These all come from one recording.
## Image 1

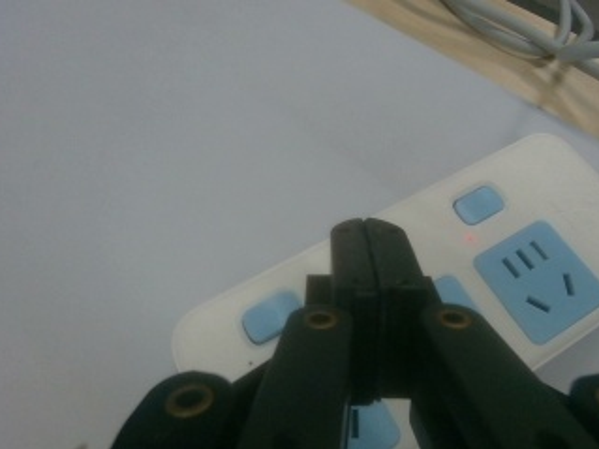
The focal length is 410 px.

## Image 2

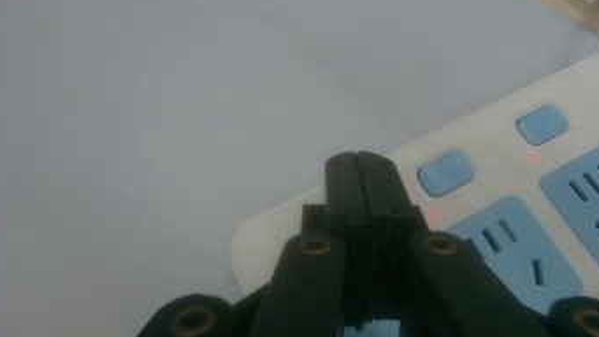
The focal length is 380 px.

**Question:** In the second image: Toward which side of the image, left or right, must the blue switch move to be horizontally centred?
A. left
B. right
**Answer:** A. left

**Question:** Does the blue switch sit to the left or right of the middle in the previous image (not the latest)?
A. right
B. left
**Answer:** A. right

